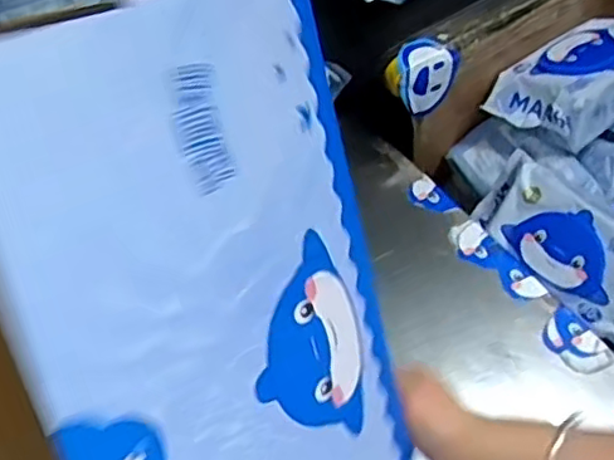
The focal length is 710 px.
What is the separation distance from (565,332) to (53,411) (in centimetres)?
60.1

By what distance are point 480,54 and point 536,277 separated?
0.28 metres

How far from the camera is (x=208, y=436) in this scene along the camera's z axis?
0.35 m

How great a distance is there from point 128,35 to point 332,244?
168mm

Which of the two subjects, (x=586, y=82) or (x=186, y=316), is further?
(x=586, y=82)

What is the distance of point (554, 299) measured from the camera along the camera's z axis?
2.549 feet

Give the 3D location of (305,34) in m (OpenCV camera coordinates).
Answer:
(-0.002, -0.104, 0.379)

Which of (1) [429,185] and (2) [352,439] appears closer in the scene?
(2) [352,439]

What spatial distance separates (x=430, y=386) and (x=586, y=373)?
0.32 metres

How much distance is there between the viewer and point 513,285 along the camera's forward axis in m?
0.79

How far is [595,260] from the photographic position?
76.1 cm

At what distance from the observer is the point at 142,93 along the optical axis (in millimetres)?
299

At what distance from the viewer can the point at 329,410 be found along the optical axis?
0.41 meters

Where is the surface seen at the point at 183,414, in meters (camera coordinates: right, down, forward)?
(-0.059, 0.087, 0.334)

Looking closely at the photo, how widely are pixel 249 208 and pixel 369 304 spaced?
0.371 feet

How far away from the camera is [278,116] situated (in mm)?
364

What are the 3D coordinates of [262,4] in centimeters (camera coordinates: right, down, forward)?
(-2.3, -11.3, 35.2)

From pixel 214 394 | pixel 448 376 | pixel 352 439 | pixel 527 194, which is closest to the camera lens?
pixel 214 394

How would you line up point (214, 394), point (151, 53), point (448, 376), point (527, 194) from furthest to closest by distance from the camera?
point (527, 194) > point (448, 376) > point (214, 394) > point (151, 53)

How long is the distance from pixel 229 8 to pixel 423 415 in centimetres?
28.9

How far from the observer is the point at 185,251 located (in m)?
0.32

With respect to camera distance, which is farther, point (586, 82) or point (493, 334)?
point (586, 82)

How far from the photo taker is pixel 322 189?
0.39m
